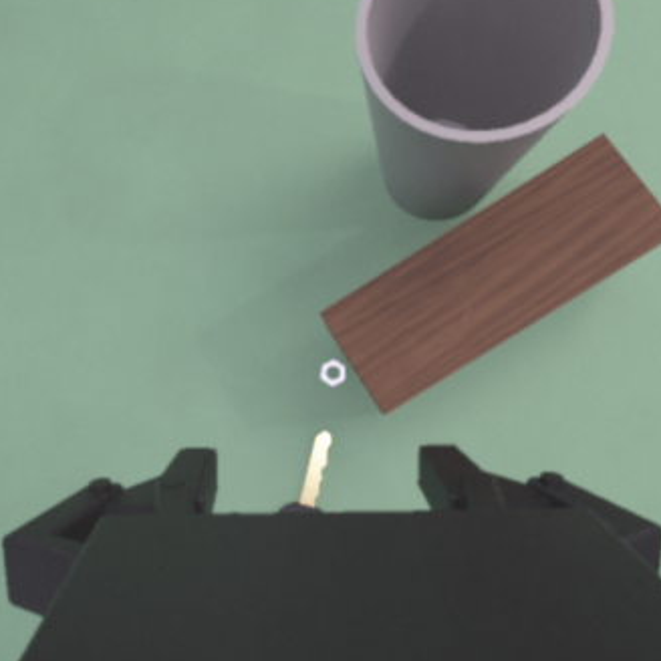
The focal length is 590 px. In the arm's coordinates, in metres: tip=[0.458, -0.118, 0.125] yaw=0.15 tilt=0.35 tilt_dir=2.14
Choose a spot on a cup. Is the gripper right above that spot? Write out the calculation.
Cup: at (476, 53)
Where the gripper would land: (337, 440)
Offset right in the picture ≈ 0.057 m
Offset up in the picture ≈ 0.141 m
Picture right, in the arm's axes = (cos(yaw), sin(yaw)) = (cos(0.15), sin(0.15)) = (0.989, 0.149)
Picture up, in the arm's axes = (-sin(yaw), cos(yaw)) = (-0.149, 0.989)
Move = offset right · picture right + offset up · picture up = 0.057 · (0.989, 0.149) + 0.141 · (-0.149, 0.989) = (0.035, 0.148) m
Goal = tip + move = (0.458, -0.118) + (0.035, 0.148) = (0.493, 0.030) m
Length of the move = √(0.035² + 0.148²) = 0.152 m
Lined up (within 0.02 m)? 0.152 ≥ 0.02, so no
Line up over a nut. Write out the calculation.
Nut: at (327, 379)
Where the gripper would land: (337, 440)
Offset right in the picture ≈ -0.003 m
Offset up in the picture ≈ 0.026 m
Picture right, in the arm's axes = (cos(yaw), sin(yaw)) = (cos(0.15), sin(0.15)) = (0.989, 0.149)
Picture up, in the arm's axes = (-sin(yaw), cos(yaw)) = (-0.149, 0.989)
Move = offset right · picture right + offset up · picture up = -0.003 · (0.989, 0.149) + 0.026 · (-0.149, 0.989) = (-0.007, 0.025) m
Goal = tip + move = (0.458, -0.118) + (-0.007, 0.025) = (0.451, -0.093) m
Length of the move = √((-0.007)² + 0.025²) = 0.026 m
Lined up before the move (within 0.02 m)? 0.026 ≥ 0.02, so no
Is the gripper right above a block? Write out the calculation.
Block: at (498, 273)
Where the gripper would land: (337, 440)
Offset right in the picture ≈ 0.061 m
Offset up in the picture ≈ 0.060 m
Picture right, in the arm's axes = (cos(yaw), sin(yaw)) = (cos(0.15), sin(0.15)) = (0.989, 0.149)
Picture up, in the arm's axes = (-sin(yaw), cos(yaw)) = (-0.149, 0.989)
Move = offset right · picture right + offset up · picture up = 0.061 · (0.989, 0.149) + 0.060 · (-0.149, 0.989) = (0.051, 0.068) m
Goal = tip + move = (0.458, -0.118) + (0.051, 0.068) = (0.509, -0.050) m
Length of the move = √(0.051² + 0.068²) = 0.085 m
Lined up (within 0.02 m)? 0.085 ≥ 0.02, so no
